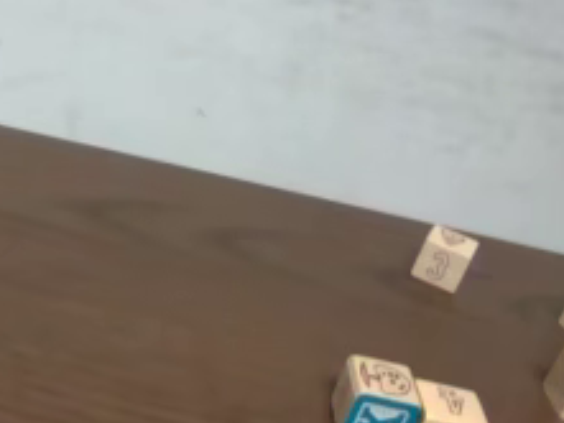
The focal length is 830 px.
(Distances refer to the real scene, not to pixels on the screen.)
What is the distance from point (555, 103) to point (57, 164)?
34.7cm

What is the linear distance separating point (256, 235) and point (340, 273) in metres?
0.060

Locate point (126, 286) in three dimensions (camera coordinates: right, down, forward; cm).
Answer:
(-8.7, 4.2, 45.3)

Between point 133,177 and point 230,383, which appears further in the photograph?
point 133,177

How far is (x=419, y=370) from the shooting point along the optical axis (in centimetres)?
46.7

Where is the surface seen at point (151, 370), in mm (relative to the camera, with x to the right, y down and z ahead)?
(-63, 77, 392)

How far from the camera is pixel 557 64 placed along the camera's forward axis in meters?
0.614

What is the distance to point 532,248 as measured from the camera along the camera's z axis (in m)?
0.673

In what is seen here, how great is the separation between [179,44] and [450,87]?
0.621ft

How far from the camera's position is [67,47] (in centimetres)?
57.0

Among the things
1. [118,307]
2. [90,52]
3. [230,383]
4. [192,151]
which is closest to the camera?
[230,383]

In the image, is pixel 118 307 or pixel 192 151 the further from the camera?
pixel 192 151

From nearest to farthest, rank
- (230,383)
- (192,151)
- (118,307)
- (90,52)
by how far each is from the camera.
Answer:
(230,383) < (118,307) < (90,52) < (192,151)

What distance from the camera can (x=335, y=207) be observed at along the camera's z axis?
0.630 meters

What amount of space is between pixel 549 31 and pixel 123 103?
11.41 inches

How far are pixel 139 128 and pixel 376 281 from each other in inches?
7.93

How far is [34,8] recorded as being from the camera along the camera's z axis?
0.557 metres

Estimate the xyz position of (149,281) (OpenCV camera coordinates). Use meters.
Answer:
(-0.076, 0.039, 0.463)

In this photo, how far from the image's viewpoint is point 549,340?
1.785ft

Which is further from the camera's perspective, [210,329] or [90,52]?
[90,52]

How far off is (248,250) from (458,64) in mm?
199

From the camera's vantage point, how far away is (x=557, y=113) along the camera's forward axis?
628mm

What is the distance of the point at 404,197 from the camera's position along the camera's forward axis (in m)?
0.645
